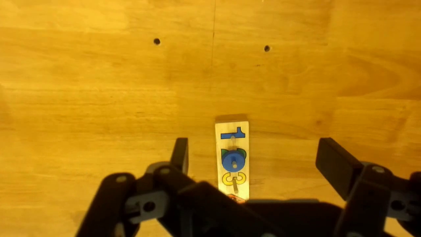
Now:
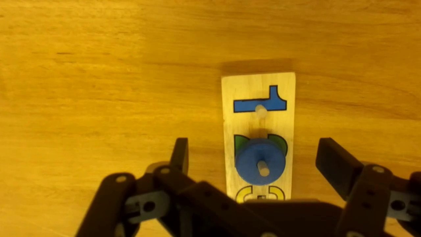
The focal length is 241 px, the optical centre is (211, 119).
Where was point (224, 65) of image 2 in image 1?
[216, 116]
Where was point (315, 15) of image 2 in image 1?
[257, 95]
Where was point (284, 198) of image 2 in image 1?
[246, 178]
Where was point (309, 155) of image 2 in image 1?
[257, 156]
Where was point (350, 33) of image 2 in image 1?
[272, 103]
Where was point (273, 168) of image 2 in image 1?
[239, 164]
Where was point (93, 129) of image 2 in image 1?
[151, 147]
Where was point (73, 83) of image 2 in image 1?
[143, 125]
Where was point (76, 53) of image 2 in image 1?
[145, 112]
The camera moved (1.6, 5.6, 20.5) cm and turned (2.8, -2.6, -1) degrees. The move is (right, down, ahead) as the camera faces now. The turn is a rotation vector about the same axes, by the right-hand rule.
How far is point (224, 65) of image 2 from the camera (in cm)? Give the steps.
Same point in image 1: (216, 116)
Lens distortion: small
Corrected for the turn = (216, 116) rotated by (-2.8, 2.6, 1) degrees = (227, 128)
Parallax in y = 128 - 65 = 63 px
Pixels from centre = 128 - 119 = 9 px
Depth = (focal length · move down - pixels from centre · move ahead) / parallax = (241 · 5.6 - 9 · 20.5) / 63 = (1349.6 - 184.5) / 63 = 1165.1 / 63 = 18.5 cm
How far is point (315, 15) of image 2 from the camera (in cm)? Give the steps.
Same point in image 1: (257, 95)
Lens distortion: small
Corrected for the turn = (257, 95) rotated by (-2.8, 2.6, 1) degrees = (269, 108)
Parallax in y = 108 - 15 = 93 px
Pixels from centre = 108 - 119 = -11 px
Depth = (focal length · move down - pixels from centre · move ahead) / parallax = (241 · 5.6 - (-11) · 20.5) / 93 = (1349.6 - (-225.5)) / 93 = 1575.1 / 93 = 16.9 cm
